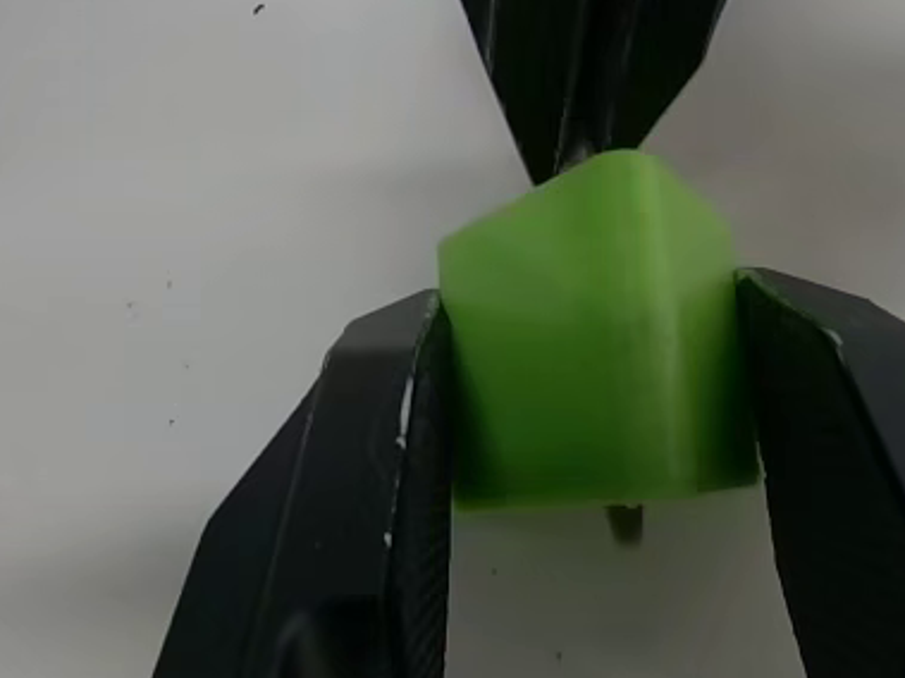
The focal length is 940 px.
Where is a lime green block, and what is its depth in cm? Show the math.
Pixel: (588, 297)
Opposite edges: (572, 170), (608, 503)
Apparent size = √((608 - 572)² + (503 - 170)²) = 335 px
Actual size ≈ 2.8 cm
Depth = focal length × actual size / apparent size = 940 × 2.8 / 335 = 7.9 cm
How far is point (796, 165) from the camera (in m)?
0.104
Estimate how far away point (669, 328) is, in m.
0.078
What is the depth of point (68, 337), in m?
0.106
